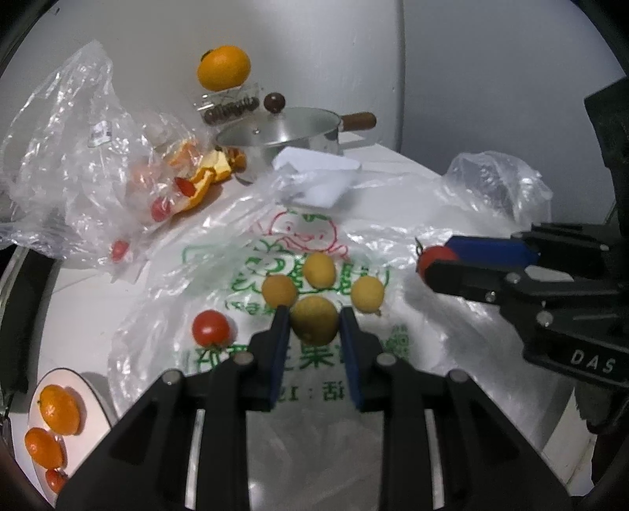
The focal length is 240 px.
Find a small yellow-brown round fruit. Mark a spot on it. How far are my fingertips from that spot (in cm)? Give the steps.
Where the fingertips would meet: pixel (312, 316), depth ≈ 13.1 cm
Small yellow-brown round fruit: pixel (315, 320), depth ≈ 11.4 cm
Forward = object depth − fingertip depth = 11.4 − 13.1 = -1.7 cm
Right of the fingertips ≈ 0.1 cm
Down from the fingertips ≈ -0.2 cm
Total distance = √(forward² + right² + down²) = √((-1.7)² + 0.1² + (-0.2)²) = 1.7 cm
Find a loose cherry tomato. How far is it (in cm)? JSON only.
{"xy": [210, 328], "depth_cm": 14.2}
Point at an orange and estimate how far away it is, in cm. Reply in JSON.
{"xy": [223, 67], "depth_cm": 29.0}
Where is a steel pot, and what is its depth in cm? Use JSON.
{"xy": [291, 134], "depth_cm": 27.4}
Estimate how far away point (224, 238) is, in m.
0.171
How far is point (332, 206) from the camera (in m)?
0.181
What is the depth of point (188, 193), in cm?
26.2
